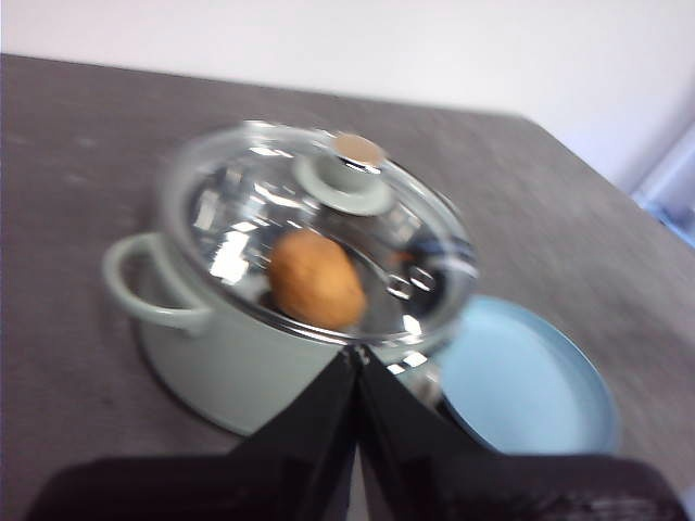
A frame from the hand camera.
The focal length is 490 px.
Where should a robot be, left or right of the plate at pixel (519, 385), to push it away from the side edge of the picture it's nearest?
right
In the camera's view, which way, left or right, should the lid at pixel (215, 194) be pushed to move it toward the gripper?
right
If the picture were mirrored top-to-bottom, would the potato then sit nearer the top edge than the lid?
yes
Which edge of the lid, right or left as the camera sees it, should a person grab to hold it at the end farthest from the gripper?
left
